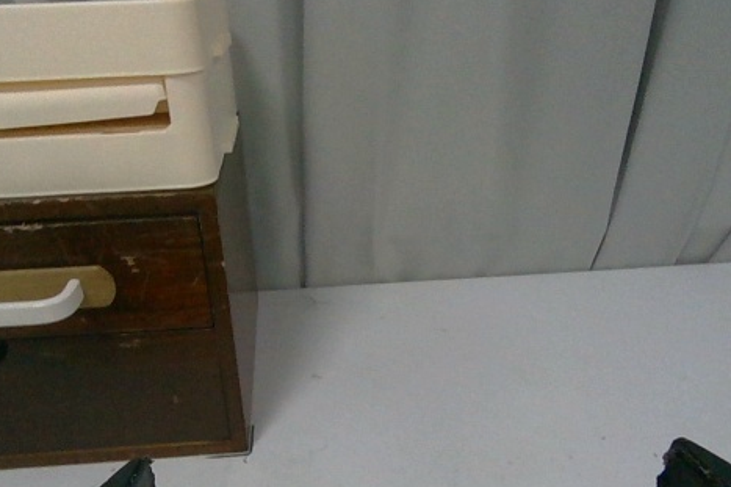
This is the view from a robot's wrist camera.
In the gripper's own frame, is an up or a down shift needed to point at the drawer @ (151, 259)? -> down
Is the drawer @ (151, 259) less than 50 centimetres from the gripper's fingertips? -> yes
